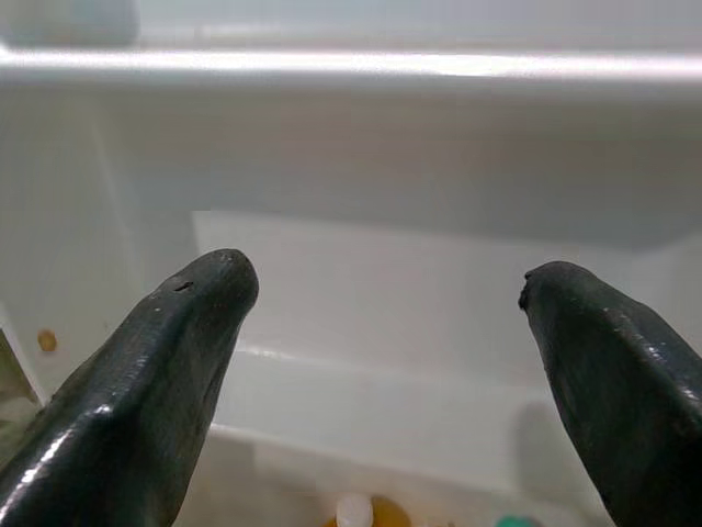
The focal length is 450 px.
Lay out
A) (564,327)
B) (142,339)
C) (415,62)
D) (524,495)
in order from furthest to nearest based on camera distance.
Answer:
(524,495) → (415,62) → (564,327) → (142,339)

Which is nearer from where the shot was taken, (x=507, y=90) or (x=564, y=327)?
(x=564, y=327)

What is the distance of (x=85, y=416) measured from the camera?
5.6cm

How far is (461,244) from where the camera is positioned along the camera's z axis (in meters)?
0.209

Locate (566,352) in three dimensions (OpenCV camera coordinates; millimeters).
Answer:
(41, 18, 84)

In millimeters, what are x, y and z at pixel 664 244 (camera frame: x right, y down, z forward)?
(127, -6, 181)

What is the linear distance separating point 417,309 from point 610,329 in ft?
0.543

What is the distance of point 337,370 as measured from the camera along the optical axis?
10.85 inches

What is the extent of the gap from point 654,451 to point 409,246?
16.2 centimetres

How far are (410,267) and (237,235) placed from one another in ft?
0.320

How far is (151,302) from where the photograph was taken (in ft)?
0.247

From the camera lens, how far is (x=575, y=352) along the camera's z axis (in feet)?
0.267

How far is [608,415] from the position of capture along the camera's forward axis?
0.072m

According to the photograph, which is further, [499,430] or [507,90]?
[499,430]

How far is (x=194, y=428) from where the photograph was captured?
0.073 meters

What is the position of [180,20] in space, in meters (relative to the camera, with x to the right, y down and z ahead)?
(-0.080, -0.111, 0.207)

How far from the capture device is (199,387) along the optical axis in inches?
2.98

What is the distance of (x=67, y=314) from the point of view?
24.5 cm

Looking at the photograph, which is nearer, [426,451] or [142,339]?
[142,339]

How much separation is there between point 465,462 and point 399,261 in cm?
11.1

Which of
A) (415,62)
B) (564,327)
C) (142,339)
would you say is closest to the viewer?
(142,339)

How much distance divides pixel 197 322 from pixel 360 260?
0.162m

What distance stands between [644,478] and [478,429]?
191 mm
